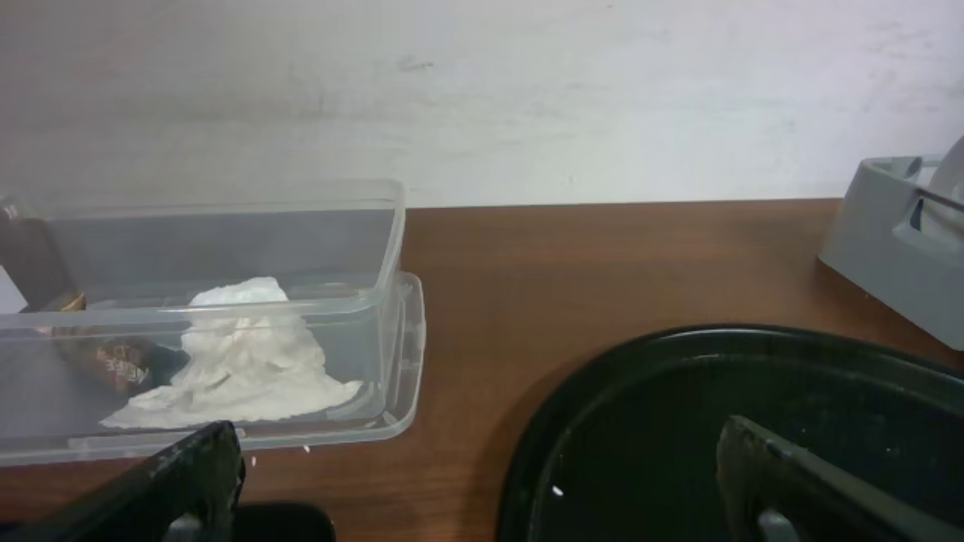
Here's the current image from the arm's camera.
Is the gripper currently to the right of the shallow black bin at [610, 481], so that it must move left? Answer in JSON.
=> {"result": false}
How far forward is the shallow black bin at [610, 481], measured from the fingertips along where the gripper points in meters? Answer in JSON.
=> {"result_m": 0.127}
